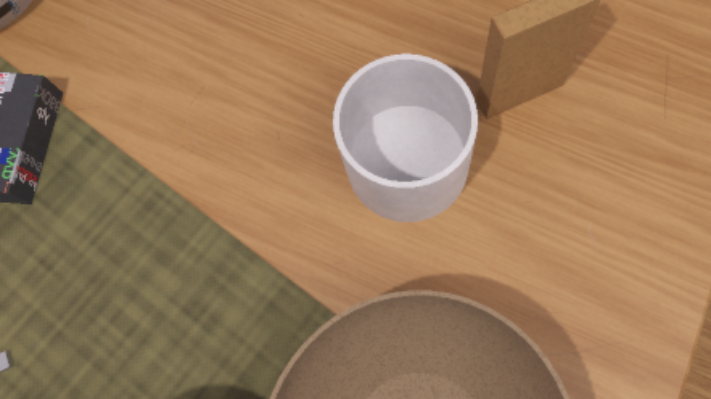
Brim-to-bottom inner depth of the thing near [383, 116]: 5.6 cm
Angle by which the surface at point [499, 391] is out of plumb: 36 degrees
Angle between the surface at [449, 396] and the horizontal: 0 degrees
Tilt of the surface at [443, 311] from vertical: 15 degrees
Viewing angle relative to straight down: 17 degrees
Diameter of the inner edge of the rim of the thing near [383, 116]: 6.2 cm
